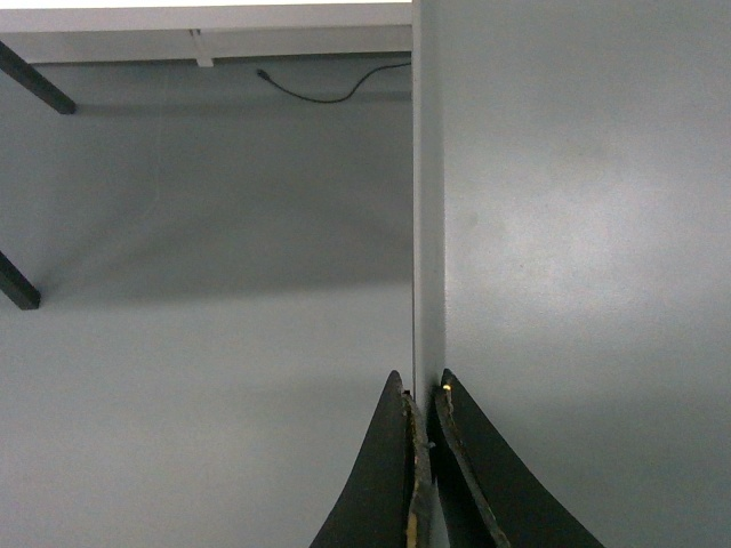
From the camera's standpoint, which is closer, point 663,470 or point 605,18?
point 663,470

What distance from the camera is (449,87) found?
12.4cm

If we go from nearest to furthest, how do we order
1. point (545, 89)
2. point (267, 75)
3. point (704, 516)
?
1. point (704, 516)
2. point (545, 89)
3. point (267, 75)

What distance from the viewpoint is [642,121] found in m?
0.12

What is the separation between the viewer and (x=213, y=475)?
89.2cm

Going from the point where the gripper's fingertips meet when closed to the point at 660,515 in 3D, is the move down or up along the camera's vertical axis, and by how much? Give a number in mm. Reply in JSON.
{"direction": "down", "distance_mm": 30}

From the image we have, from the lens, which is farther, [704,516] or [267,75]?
[267,75]

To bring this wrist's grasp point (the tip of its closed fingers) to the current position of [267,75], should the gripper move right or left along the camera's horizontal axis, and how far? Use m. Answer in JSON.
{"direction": "left", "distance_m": 0.317}

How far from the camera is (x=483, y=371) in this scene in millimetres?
109

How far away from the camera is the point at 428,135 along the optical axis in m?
0.12

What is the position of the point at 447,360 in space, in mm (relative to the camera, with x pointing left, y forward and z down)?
(-17, 107, 18)

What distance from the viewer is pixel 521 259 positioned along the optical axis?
11.5 cm

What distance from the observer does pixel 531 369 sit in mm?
108

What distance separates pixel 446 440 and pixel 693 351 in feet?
0.24

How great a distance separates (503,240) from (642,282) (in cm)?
3.5

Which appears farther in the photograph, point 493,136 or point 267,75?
point 267,75

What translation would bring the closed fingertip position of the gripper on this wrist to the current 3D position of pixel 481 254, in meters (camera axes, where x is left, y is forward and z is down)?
(-0.018, 0.014, -0.030)

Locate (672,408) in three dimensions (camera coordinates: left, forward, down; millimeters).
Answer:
(-70, 108, 29)

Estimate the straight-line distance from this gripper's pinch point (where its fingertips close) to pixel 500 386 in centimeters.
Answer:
2.2

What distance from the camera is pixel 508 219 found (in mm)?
117

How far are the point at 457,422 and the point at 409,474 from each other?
0.01m

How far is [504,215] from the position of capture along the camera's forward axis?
0.12m

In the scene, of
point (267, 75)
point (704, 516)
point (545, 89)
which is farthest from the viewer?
point (267, 75)

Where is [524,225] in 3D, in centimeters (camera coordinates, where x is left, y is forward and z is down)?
(-3.8, 11.7, -1.5)

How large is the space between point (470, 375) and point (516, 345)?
1.3 cm

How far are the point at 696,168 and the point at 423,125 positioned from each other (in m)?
0.07

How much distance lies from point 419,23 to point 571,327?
9.2 cm
